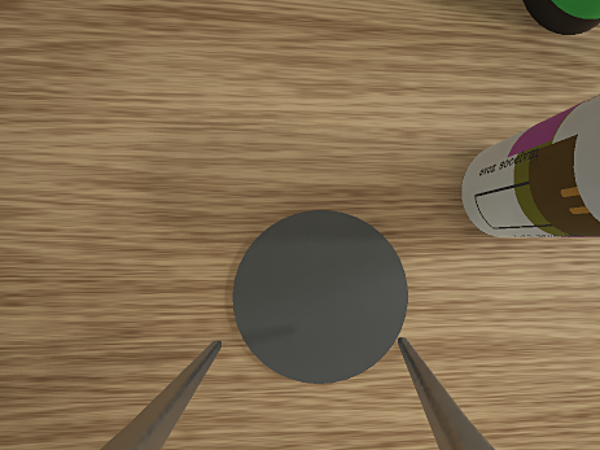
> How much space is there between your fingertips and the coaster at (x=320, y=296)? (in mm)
Something like 41 millimetres.
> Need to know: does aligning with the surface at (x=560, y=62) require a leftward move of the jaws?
no
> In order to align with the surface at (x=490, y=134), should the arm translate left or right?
Right for the surface at (x=490, y=134).
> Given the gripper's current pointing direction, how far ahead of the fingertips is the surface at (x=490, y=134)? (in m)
Roughly 0.066 metres.
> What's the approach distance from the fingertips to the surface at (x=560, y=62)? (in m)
The surface at (x=560, y=62) is 0.076 metres ahead.
